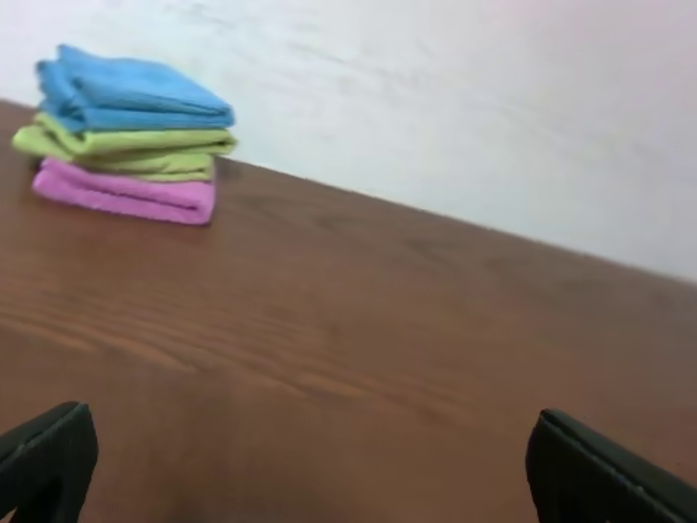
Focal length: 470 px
Robot, is the lime-green cloth at 157,154 under 97 cm from your finger tips? True or false?
Answer: True.
In 3D, how far are the fingertips from the purple cloth at 112,193?
Answer: Looks like 38.9 cm.
